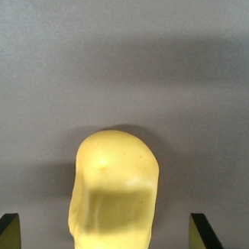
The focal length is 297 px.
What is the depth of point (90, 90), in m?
0.199
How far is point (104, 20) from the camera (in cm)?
18.9
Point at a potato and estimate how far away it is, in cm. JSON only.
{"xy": [114, 202], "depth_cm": 16.6}
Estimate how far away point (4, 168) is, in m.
0.212
